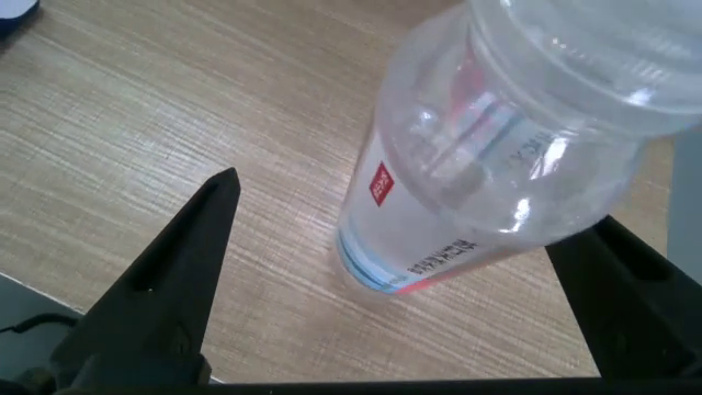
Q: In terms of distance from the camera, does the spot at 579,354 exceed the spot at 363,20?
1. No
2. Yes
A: 1
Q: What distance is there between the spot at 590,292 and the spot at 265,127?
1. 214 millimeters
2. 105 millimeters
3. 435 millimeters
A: 1
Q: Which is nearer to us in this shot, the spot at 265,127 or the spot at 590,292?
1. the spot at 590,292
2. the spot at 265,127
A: 1
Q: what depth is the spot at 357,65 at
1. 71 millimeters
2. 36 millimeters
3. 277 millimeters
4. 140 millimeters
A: 3
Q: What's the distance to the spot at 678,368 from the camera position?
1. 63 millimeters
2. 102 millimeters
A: 1
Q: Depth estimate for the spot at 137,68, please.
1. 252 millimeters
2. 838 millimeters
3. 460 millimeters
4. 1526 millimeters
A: 1
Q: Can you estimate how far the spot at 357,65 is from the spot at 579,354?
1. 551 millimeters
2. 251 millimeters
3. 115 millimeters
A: 2
